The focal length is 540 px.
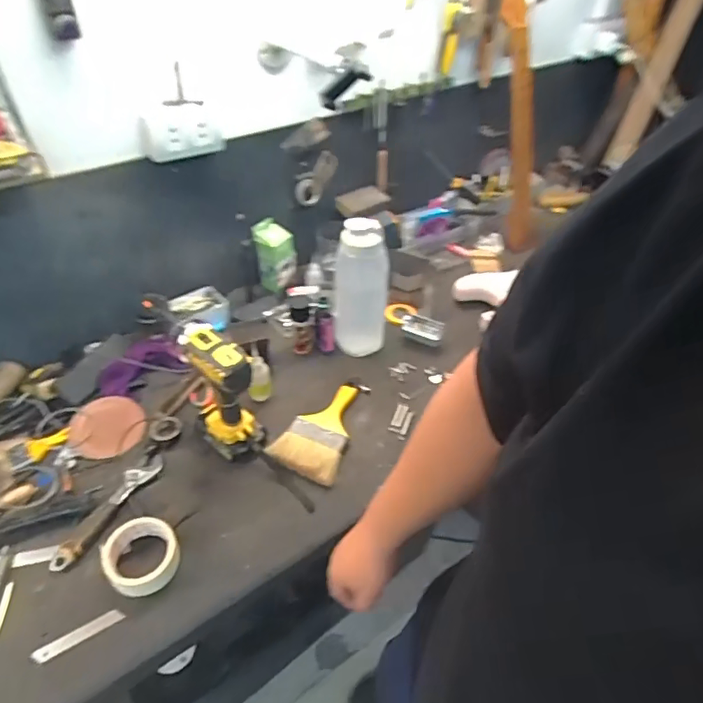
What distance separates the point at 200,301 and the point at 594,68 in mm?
1609

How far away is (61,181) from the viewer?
2.824ft

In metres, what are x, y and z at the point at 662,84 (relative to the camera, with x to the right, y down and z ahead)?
(0.840, -0.719, 1.458)

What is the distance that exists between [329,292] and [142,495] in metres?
0.58

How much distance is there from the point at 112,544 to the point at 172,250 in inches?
22.49

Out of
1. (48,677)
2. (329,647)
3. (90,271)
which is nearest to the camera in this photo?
(48,677)

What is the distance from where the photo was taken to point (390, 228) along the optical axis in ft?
4.02

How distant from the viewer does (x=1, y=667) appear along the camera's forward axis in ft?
2.12

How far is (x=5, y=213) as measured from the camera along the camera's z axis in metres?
0.85

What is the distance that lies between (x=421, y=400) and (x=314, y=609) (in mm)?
522

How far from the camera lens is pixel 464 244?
1.33 metres

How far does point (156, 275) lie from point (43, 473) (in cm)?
43.2

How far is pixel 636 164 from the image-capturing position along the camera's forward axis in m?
0.25

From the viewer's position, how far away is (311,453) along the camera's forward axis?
855 millimetres

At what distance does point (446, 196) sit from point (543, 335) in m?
1.20

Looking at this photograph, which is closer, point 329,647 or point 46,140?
point 46,140

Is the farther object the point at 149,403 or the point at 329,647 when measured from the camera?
the point at 329,647

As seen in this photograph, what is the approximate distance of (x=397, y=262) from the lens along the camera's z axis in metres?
1.15

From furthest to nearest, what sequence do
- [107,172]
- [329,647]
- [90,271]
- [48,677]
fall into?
[329,647] → [90,271] → [107,172] → [48,677]

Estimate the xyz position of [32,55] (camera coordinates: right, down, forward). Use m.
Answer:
(-0.463, -0.430, 0.783)

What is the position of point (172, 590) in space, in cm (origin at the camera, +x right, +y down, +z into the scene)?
(-23.9, 31.8, 71.5)

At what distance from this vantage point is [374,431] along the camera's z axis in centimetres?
92.1
